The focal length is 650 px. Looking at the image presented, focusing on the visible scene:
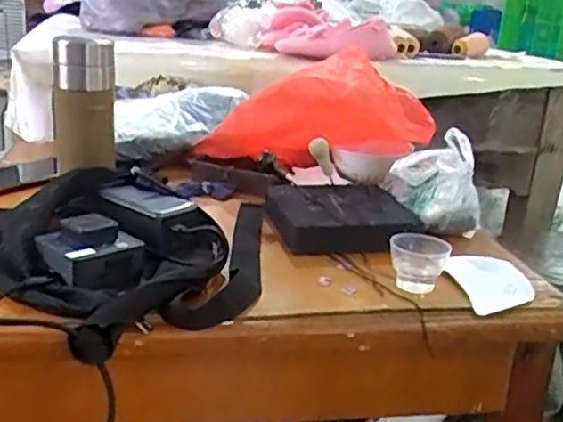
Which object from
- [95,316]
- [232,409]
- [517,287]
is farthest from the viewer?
[517,287]

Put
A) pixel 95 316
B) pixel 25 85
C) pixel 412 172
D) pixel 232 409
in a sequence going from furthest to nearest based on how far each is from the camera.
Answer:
pixel 25 85 > pixel 412 172 > pixel 232 409 > pixel 95 316

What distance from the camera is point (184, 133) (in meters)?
0.952

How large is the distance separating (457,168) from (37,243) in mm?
431

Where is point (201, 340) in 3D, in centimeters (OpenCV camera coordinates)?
(-6.6, 10.7, 53.6)

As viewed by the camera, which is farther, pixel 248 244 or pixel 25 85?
pixel 25 85

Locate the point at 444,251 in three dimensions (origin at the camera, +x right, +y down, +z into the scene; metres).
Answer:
(0.152, 0.038, 0.603)

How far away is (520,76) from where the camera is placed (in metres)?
1.182

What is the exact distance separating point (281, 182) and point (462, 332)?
314mm

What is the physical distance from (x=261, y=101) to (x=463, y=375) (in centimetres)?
51.2

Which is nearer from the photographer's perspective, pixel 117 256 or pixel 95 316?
pixel 95 316

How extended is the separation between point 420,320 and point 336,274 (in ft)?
0.312

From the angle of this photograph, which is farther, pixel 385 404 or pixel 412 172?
pixel 412 172

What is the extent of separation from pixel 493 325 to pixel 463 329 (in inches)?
1.12

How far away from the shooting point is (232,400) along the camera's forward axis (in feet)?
1.859

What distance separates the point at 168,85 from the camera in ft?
3.451

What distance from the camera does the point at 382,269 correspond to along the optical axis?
25.23 inches

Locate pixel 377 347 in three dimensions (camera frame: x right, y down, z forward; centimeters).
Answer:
(8.2, 11.7, 55.6)

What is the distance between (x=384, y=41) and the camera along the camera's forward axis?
1.193m

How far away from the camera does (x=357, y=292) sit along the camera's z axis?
0.588 meters

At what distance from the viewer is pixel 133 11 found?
1.348 m

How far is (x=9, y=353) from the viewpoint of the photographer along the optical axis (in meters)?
0.516

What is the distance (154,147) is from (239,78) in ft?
0.732
